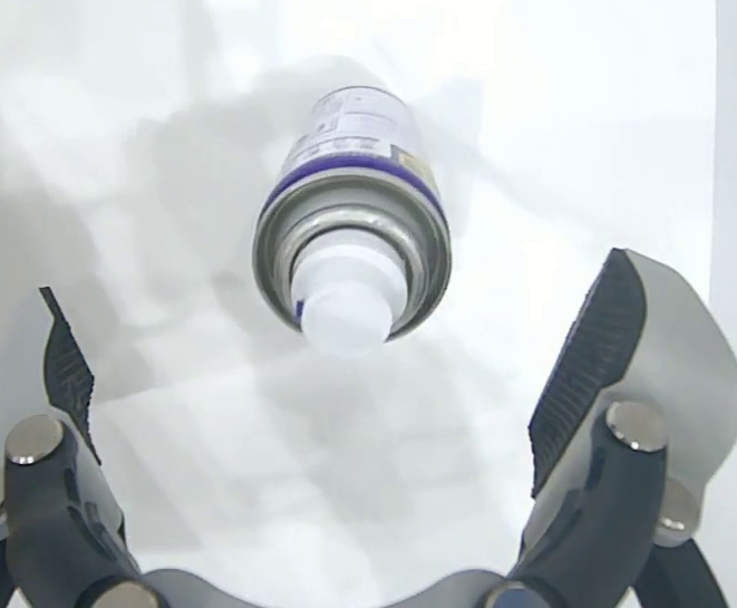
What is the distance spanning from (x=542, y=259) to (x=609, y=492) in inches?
6.49

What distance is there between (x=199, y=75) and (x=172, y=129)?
2.4cm

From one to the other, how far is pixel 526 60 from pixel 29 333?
170 millimetres

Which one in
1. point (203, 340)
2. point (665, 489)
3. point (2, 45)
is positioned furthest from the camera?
point (203, 340)

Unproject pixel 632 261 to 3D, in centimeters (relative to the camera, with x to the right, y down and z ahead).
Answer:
(4.7, -0.7, 9.5)

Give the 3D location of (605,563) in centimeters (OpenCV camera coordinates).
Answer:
(2.8, 3.1, 6.7)

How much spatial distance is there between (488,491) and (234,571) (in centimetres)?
16.1

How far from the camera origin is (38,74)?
18.2cm

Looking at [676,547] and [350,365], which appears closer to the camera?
[676,547]

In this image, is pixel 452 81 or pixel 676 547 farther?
pixel 452 81

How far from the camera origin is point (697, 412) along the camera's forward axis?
0.270ft

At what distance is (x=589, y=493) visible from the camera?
7.2 centimetres

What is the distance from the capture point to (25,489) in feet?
0.244

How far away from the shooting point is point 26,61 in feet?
0.590

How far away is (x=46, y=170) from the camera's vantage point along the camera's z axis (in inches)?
8.01

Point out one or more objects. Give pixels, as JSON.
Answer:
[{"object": "upright metal spray can", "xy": [351, 224]}]

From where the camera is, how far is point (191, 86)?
7.29 inches

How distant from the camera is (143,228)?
21.8cm
